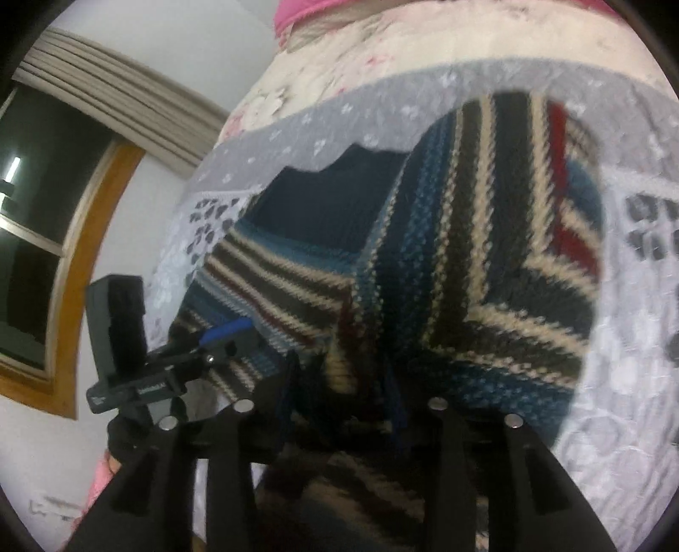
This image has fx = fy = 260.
> Quick one: depth of pixel (284, 385)?
Estimated at 9.9 cm.
> Next: pixel (194, 179) or pixel (146, 196), which is closer to the camera?
The nearer one is pixel (194, 179).
> Tell which is farther away: pixel (222, 135) or pixel (225, 387).
I think pixel (222, 135).
> quick check: pixel (359, 214) or pixel (409, 353) closer to cam?
Pretty sure it's pixel (409, 353).
